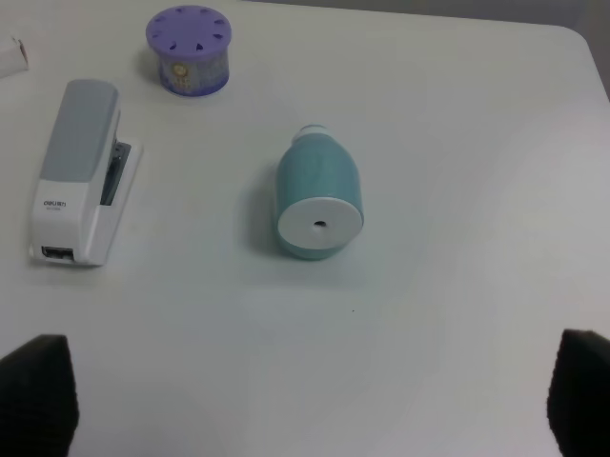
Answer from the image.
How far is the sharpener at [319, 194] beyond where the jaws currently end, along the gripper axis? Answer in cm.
25.8

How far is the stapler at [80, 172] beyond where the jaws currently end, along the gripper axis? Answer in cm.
29.9

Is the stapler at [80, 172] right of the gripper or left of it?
left

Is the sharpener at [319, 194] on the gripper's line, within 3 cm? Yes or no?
No

